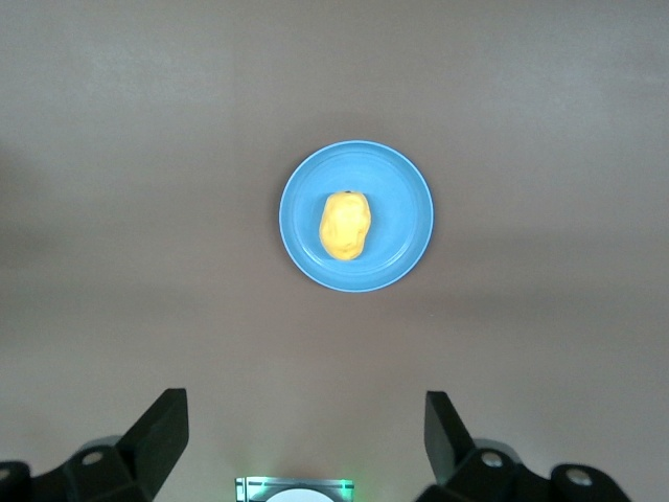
| est. distance the plate at <402, 225> to the potato at <345, 225> (inches) | 3 |
| distant one of the spot at pixel <224, 462>, the plate at <402, 225> | spot at pixel <224, 462> |
| sensor-to-spot at pixel <496, 194> distance (inches) | 21 |
| viewer distance to the potato at <345, 225> (inches) | 20 |
